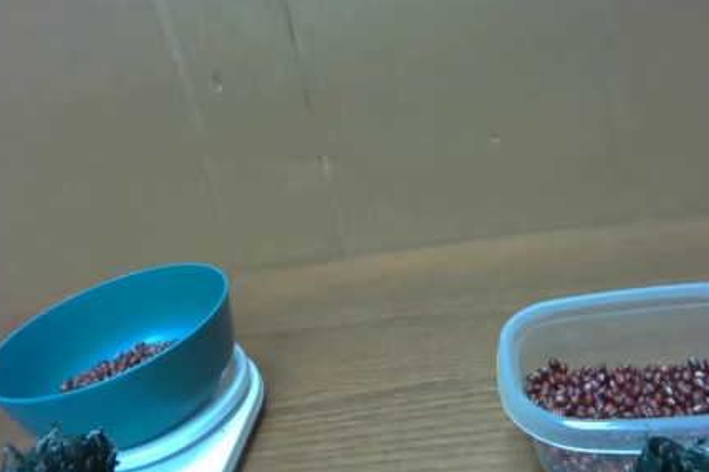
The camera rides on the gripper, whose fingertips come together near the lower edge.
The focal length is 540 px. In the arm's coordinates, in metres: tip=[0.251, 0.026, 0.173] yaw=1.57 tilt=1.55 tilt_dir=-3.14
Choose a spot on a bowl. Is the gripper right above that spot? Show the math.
Bowl: at (166, 302)
Going straight down, the gripper lands: below the image
Gap right in the image ≈ -0.204 m
Gap up in the image ≈ 0.319 m
Image right, in the arm's axes = (cos(yaw), sin(yaw)) = (cos(1.57), sin(1.57)) = (0.001, 1.000)
Image up, in the arm's axes = (-sin(yaw), cos(yaw)) = (-1.000, 0.001)
Move = gap right × image right + gap up × image up = -0.204 × (0.001, 1.000) + 0.319 × (-1.000, 0.001) = (-0.319, -0.204) m
New position = tip + move = (0.251, 0.026) + (-0.319, -0.204) = (-0.068, -0.178) m
Distance to move = √((-0.319)² + (-0.204)²) = 0.379 m
Lined up (within 0.02 m)? 0.379 ≥ 0.02, so no
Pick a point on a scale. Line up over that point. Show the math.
Scale: at (176, 469)
Going straight down, the gripper lands: below the image
Gap right in the image ≈ -0.165 m
Gap up in the image ≈ 0.181 m
Image right, in the arm's axes = (cos(yaw), sin(yaw)) = (cos(1.57), sin(1.57)) = (0.001, 1.000)
Image up, in the arm's axes = (-sin(yaw), cos(yaw)) = (-1.000, 0.001)
Move = gap right × image right + gap up × image up = -0.165 × (0.001, 1.000) + 0.181 × (-1.000, 0.001) = (-0.181, -0.165) m
New position = tip + move = (0.251, 0.026) + (-0.181, -0.165) = (0.070, -0.139) m
Distance to move = √((-0.181)² + (-0.165)²) = 0.245 m
Lined up before moving (within 0.02 m)? 0.245 ≥ 0.02, so no
